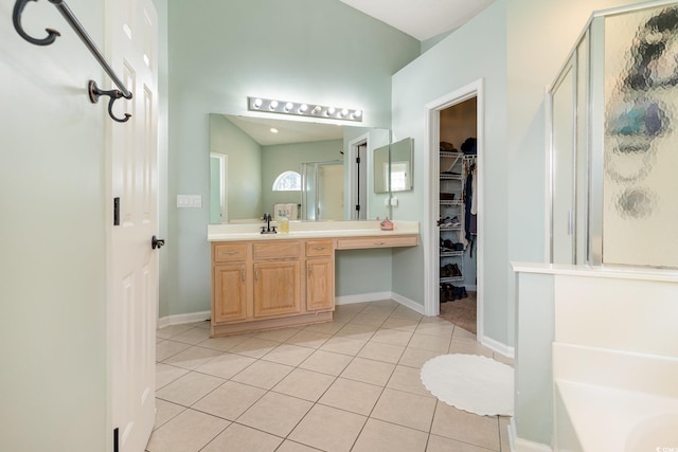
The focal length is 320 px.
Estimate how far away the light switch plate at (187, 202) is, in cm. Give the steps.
Opposite edges: (176, 201), (202, 201)
Physical size ≈ 24.3 cm
Size in pixels = 202 - 176 = 26 px
Depth = focal length * physical size / size in pixels = 320 * 24.3 / 26 = 299.1 cm
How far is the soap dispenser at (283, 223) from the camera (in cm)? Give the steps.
Opposite edges: (283, 210), (284, 233)
Physical size ≈ 23.7 cm
Size in pixels = sqrt((284 - 283)^2 + (233 - 210)^2) = 23 px
Depth = focal length * physical size / size in pixels = 320 * 23.7 / 23 = 329.7 cm
